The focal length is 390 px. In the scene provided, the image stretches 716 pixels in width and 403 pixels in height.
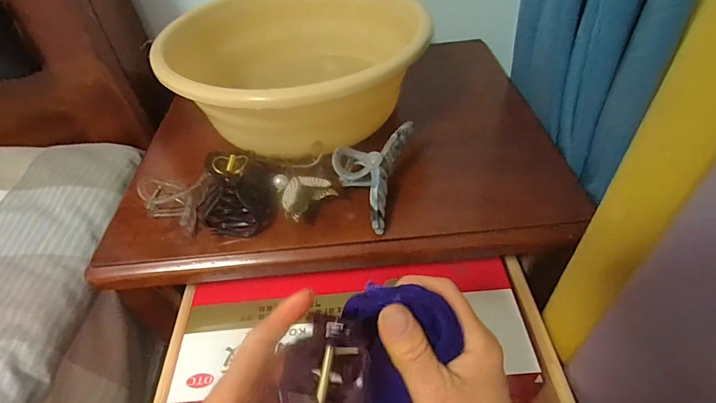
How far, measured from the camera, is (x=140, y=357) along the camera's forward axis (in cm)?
45.2

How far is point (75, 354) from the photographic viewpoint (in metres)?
0.387

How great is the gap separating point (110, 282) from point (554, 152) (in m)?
0.475

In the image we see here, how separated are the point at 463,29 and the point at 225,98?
18.45 inches

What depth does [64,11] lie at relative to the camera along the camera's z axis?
0.476 metres

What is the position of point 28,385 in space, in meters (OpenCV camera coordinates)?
(-0.285, 0.159, 0.338)

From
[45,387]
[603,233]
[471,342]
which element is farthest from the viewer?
[45,387]

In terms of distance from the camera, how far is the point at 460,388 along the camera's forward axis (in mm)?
201

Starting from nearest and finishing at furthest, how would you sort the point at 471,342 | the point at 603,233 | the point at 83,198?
the point at 471,342, the point at 603,233, the point at 83,198

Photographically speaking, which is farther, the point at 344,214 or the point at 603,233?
the point at 344,214

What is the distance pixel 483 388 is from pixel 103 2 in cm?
58.9

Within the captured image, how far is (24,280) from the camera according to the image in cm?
39.7

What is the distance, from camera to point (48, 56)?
50.9 centimetres

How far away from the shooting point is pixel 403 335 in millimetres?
202

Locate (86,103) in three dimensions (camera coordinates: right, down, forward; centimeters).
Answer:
(-39.1, -14.1, 56.3)

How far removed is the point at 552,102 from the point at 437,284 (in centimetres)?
31.2

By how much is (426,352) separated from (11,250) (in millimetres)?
464

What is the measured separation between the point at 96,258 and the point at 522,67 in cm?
54.0

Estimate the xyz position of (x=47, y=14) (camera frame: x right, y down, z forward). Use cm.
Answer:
(-37.9, -22.8, 47.5)

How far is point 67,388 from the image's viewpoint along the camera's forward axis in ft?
1.235

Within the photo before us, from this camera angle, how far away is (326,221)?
1.284ft

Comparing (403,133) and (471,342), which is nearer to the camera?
(471,342)

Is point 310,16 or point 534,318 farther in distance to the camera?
point 310,16
